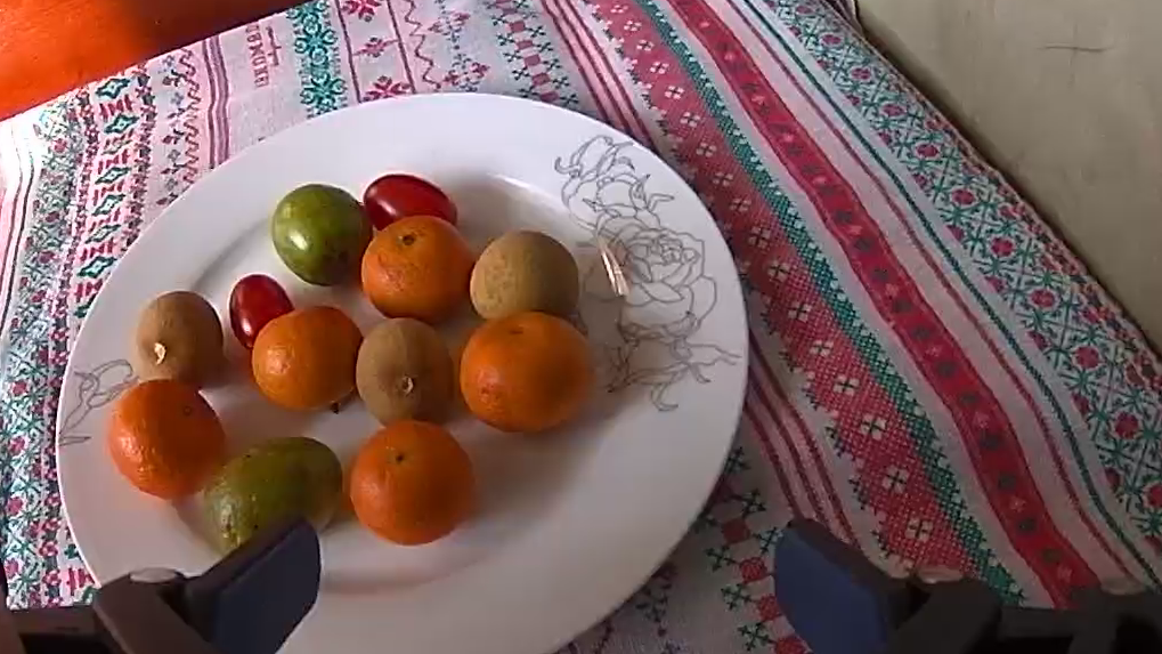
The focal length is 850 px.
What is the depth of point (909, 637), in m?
0.07
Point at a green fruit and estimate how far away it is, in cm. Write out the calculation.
Position in the image: (319, 225)
Edge pixels: (301, 278), (336, 188)
Apparent size = √((336 − 301)² + (278 − 188)²) = 97 px
Real size ≈ 2.9 cm
Depth = focal length × real size / apparent size = 850 × 2.9 / 97 = 25.4 cm
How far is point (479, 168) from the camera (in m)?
0.28
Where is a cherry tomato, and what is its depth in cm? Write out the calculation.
Position in the image: (389, 199)
Edge pixels: (363, 202), (448, 198)
Apparent size = √((448 − 363)² + (202 − 198)²) = 85 px
Real size ≈ 2.7 cm
Depth = focal length × real size / apparent size = 850 × 2.7 / 85 = 27.0 cm
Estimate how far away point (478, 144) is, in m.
0.28
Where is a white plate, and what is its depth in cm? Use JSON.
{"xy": [586, 508], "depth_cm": 20.3}
